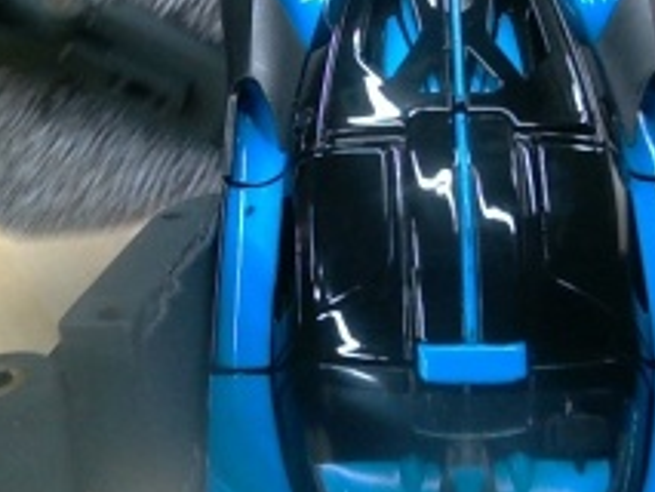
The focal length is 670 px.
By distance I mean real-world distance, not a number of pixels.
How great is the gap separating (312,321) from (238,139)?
0.080 feet

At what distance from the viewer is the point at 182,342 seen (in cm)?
7.3

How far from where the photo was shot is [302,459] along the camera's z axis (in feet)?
0.254

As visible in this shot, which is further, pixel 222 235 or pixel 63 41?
pixel 63 41

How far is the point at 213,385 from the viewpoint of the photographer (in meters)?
0.079

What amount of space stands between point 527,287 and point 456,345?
1.1 centimetres

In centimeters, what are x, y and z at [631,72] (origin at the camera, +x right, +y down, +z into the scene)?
(3.7, -2.1, 7.7)

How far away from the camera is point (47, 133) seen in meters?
0.148

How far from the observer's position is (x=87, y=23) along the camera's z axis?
0.128 meters

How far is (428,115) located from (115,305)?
0.041m

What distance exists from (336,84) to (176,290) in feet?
0.104

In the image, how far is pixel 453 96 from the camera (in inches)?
3.13

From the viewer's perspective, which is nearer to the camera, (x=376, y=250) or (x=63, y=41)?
(x=376, y=250)

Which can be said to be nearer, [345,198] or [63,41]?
[345,198]

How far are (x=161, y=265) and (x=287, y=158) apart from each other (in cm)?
2.0

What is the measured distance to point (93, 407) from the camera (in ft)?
0.219

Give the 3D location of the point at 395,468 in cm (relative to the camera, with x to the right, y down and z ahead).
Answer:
(0.8, 2.5, 7.6)

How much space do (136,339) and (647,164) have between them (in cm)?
6.0

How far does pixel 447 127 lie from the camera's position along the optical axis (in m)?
0.079

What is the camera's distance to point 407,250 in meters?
0.079

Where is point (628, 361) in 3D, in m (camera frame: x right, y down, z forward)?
(0.035, 0.013, 0.075)
